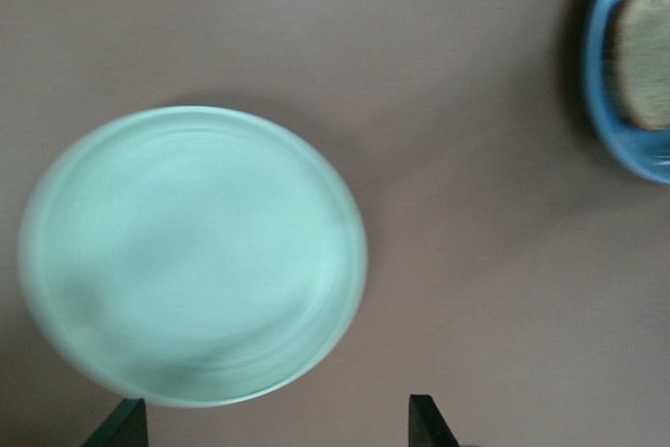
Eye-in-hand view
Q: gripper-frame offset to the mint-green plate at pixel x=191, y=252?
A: 2.6 inches left, 1.7 inches up, 4.9 inches forward
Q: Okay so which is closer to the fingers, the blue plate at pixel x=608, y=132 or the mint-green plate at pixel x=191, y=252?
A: the mint-green plate
